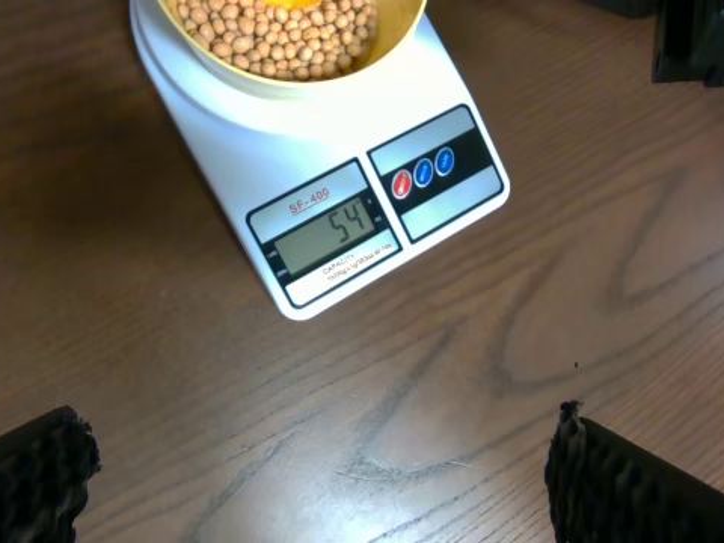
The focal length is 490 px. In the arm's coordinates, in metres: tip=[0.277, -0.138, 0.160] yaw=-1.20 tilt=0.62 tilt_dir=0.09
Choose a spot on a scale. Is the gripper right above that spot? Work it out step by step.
Scale: pixel (353, 172)
Where the gripper would land: (260, 379)
Gap right in the image ≈ 0.043 m
Gap up in the image ≈ 0.107 m
Image right, in the arm's axes = (cos(yaw), sin(yaw)) = (cos(-1.20), sin(-1.20)) = (0.362, -0.932)
Image up, in the arm's axes = (-sin(yaw), cos(yaw)) = (0.932, 0.362)
Move = gap right × image right + gap up × image up = 0.043 × (0.362, -0.932) + 0.107 × (0.932, 0.362) = (0.115, -0.001) m
Target = tip + move = (0.277, -0.138) + (0.115, -0.001) = (0.392, -0.139) m
Distance to move = √(0.115² + (-0.001)²) = 0.115 m
Lined up (within 0.02 m)? 0.115 ≥ 0.02, so no
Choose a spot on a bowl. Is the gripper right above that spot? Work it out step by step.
Bowl: pixel (272, 89)
Where the gripper would land: (260, 379)
Gap right in the image ≈ -0.005 m (as if seen from straight overhead; perspective puts the point's pixel right of the landing spot)
Gap up in the image ≈ 0.126 m
Image right, in the arm's axes = (cos(yaw), sin(yaw)) = (cos(-1.20), sin(-1.20)) = (0.362, -0.932)
Image up, in the arm's axes = (-sin(yaw), cos(yaw)) = (0.932, 0.362)
Move = gap right × image right + gap up × image up = -0.005 × (0.362, -0.932) + 0.126 × (0.932, 0.362) = (0.116, 0.050) m
Target = tip + move = (0.277, -0.138) + (0.116, 0.050) = (0.393, -0.088) m
Distance to move = √(0.116² + 0.050²) = 0.126 m
Lined up (within 0.02 m)? 0.126 ≥ 0.02, so no
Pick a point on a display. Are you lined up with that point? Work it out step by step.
Display: pixel (343, 225)
Where the gripper would land: (260, 379)
Gap right in the image ≈ 0.038 m
Gap up in the image ≈ 0.079 m
Image right, in the arm's axes = (cos(yaw), sin(yaw)) = (cos(-1.20), sin(-1.20)) = (0.362, -0.932)
Image up, in the arm's axes = (-sin(yaw), cos(yaw)) = (0.932, 0.362)
Move = gap right × image right + gap up × image up = 0.038 × (0.362, -0.932) + 0.079 × (0.932, 0.362) = (0.087, -0.007) m
Target = tip + move = (0.277, -0.138) + (0.087, -0.007) = (0.364, -0.145) m
Distance to move = √(0.087² + (-0.007)²) = 0.087 m
Lined up (within 0.02 m)? 0.087 ≥ 0.02, so no
